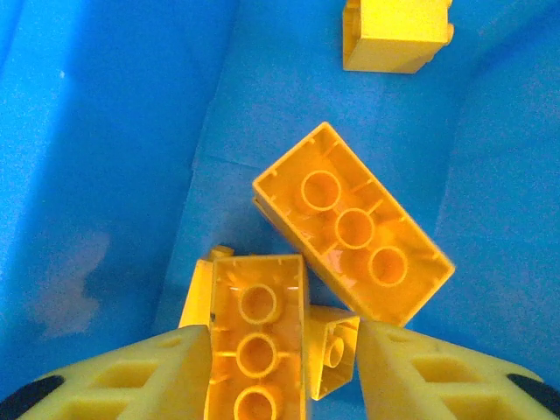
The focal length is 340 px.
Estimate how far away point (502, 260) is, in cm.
12.3
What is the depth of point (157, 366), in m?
0.07
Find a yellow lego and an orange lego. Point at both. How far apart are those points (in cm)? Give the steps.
Yellow lego: at (389, 35), depth ≈ 14.4 cm
Orange lego: at (259, 295), depth ≈ 11.6 cm
Difference across the image ≈ 11.6 cm
Depth difference = 14.4 − 11.6 = 2.8 cm
Distance = √(difference across the image² + depth difference²) = √(11.6² + 2.8²) = 11.9 cm
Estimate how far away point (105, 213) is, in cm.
8.5
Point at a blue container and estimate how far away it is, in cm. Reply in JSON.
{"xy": [146, 109], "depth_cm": 9.4}
